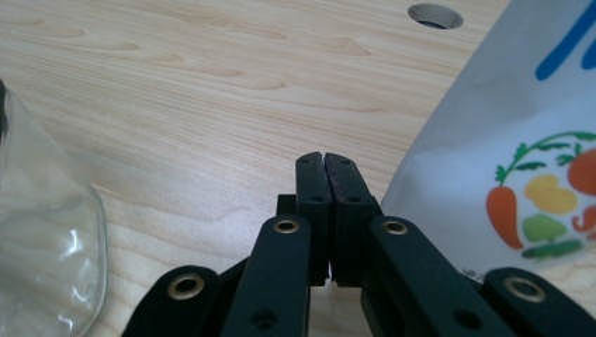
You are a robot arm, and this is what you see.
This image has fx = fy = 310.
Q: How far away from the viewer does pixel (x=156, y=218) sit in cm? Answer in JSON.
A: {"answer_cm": 14.1}
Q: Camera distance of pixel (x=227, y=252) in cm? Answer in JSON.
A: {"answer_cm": 13.2}
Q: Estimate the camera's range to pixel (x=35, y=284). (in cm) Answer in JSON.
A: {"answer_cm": 12.0}
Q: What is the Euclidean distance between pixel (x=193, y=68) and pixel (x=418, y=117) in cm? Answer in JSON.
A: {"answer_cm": 15.4}
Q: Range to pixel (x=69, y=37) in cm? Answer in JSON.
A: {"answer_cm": 23.0}
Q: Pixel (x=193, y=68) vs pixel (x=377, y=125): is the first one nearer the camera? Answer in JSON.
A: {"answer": false}
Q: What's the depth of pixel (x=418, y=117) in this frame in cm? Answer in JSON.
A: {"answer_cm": 19.0}
